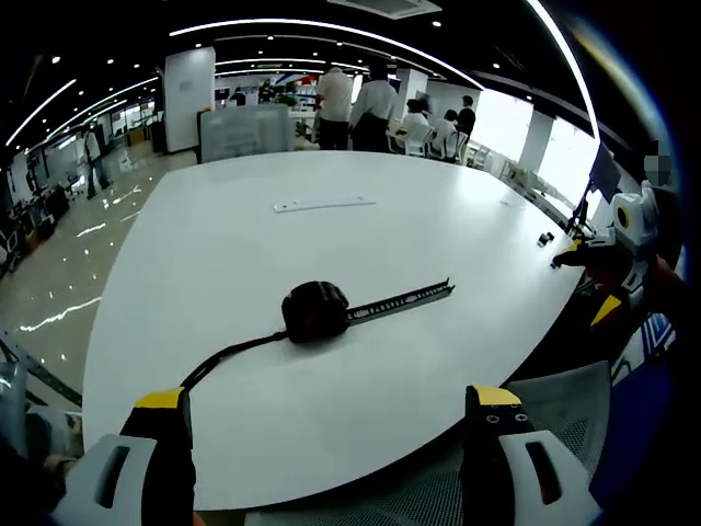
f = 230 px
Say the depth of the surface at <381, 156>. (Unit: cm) Its depth is about 107.6 centimeters.
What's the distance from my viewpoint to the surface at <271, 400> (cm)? Estimated at 25.1 centimeters.
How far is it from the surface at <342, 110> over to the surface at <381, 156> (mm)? Best guess: 1810 millimeters.
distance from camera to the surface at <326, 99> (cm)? Around 217.7 centimeters.
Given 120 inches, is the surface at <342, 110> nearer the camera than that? Yes.
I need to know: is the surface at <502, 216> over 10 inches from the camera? Yes.
